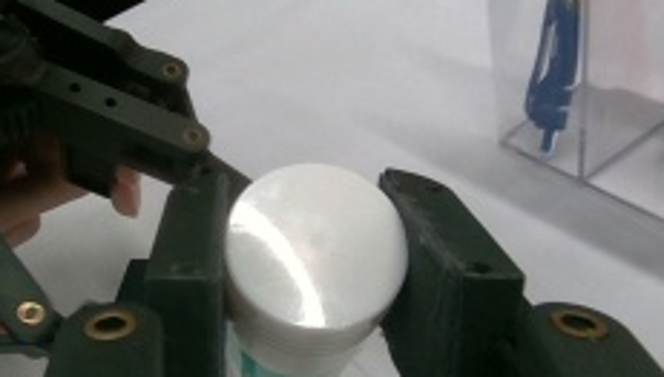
(1) At which pixel can you see a white cap, and how far away, in inches?
Solution: (311,240), 3.6 in
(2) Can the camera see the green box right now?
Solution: no
(3) Please tell me the depth of the spot at (645,254) as seen from the camera.
Solution: 8.5 in
(4) Check: the spot at (15,133) nearer than 2.9 in to camera?
Solution: no
